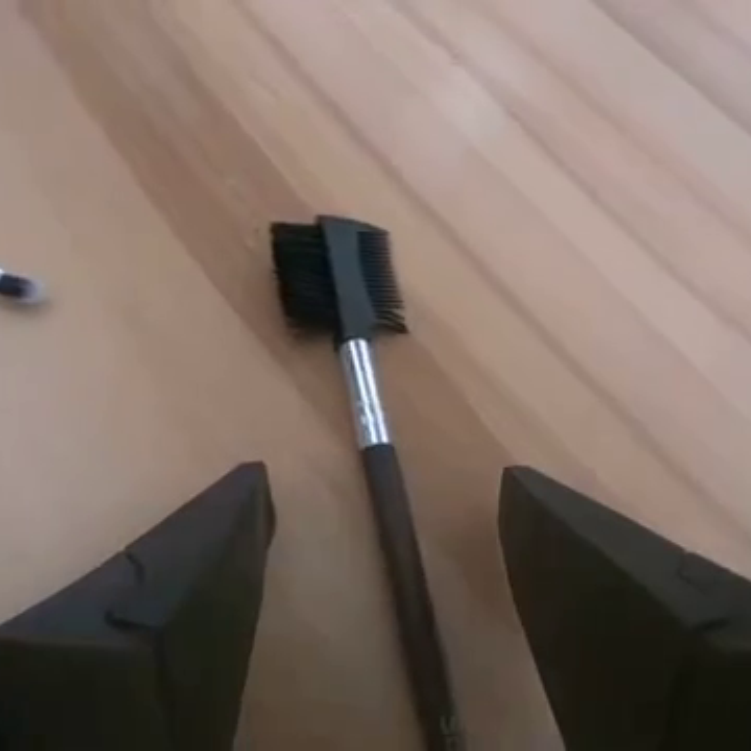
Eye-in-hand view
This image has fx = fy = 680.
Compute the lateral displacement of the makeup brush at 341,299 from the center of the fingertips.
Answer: 0.7 cm left
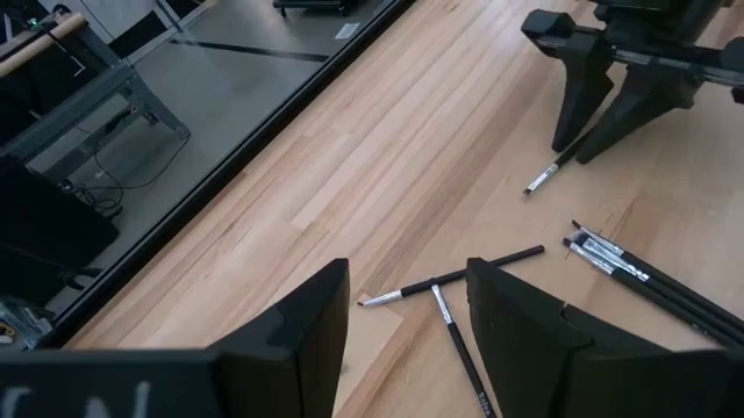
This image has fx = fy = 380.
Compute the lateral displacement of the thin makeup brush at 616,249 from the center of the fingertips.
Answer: 14.4 cm right
